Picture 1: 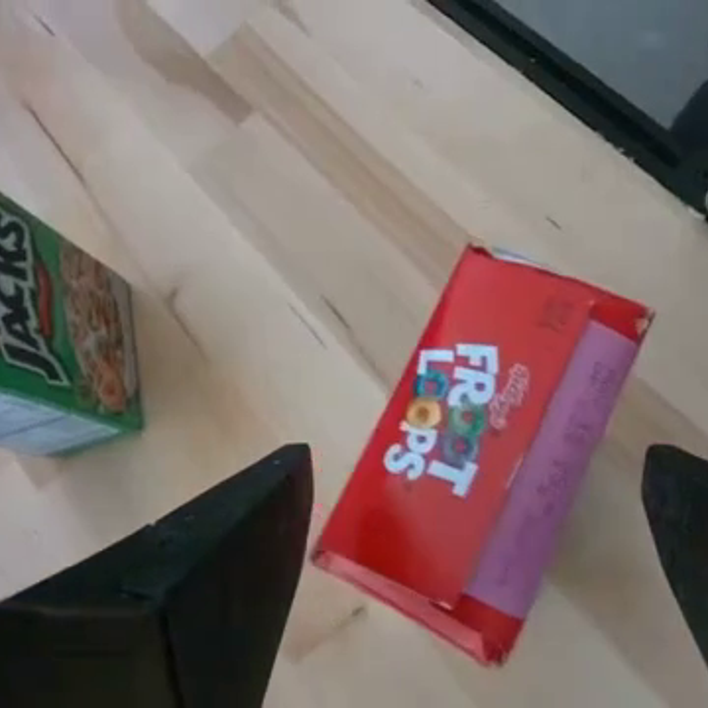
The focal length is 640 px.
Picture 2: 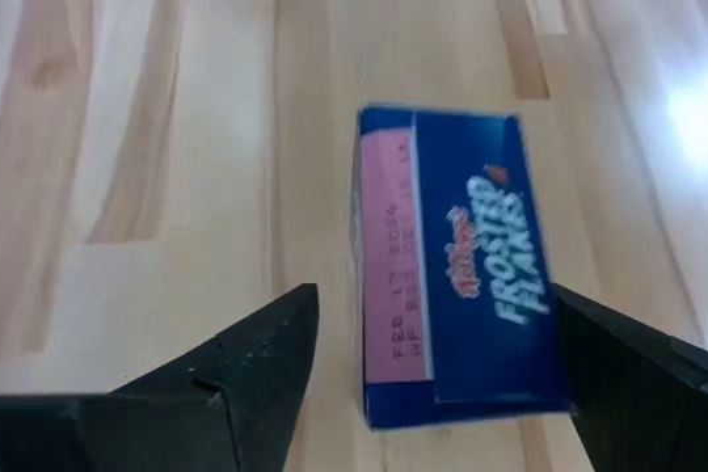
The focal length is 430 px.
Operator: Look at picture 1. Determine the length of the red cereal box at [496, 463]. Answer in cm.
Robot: 6.7 cm
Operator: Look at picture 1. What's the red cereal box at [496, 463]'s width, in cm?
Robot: 3.9 cm
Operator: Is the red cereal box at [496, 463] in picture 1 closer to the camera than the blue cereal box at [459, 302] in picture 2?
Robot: No
